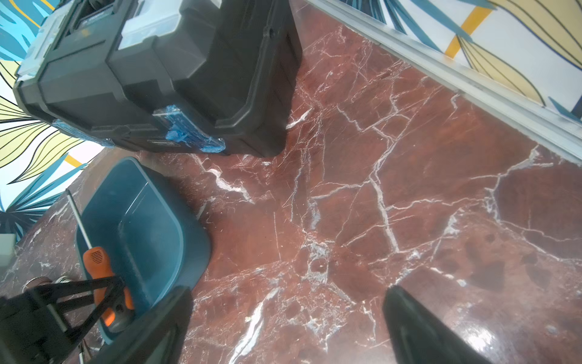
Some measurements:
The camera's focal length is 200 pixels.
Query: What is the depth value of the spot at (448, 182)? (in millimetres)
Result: 216 millimetres.
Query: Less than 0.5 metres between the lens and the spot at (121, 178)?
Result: Yes.
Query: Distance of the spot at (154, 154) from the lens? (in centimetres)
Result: 43.0 centimetres.
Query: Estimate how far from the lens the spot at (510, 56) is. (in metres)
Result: 0.234 metres.
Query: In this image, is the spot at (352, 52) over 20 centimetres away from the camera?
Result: Yes.
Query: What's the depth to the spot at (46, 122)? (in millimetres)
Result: 320 millimetres.
